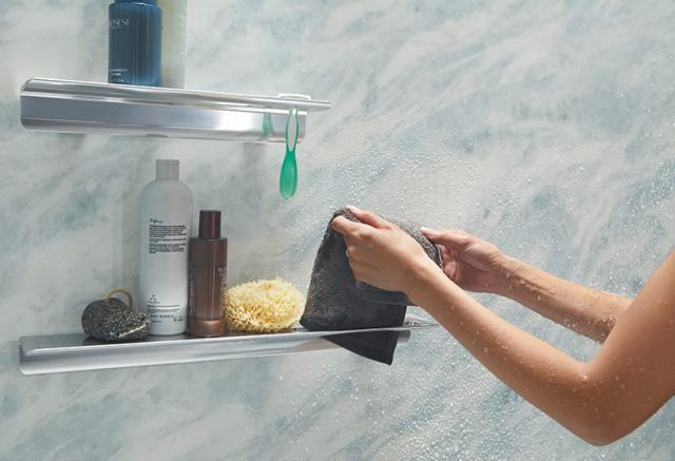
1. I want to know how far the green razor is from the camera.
approximately 5.4 feet
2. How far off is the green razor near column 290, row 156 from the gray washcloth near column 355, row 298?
approximately 0.7 feet
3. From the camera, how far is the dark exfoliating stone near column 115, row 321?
approximately 5.1 feet
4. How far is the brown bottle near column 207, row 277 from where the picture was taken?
approximately 5.3 feet
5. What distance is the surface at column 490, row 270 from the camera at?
approximately 5.7 feet
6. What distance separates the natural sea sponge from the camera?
approximately 5.4 feet
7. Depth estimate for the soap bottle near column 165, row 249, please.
approximately 5.2 feet
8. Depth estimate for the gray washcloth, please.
approximately 5.5 feet
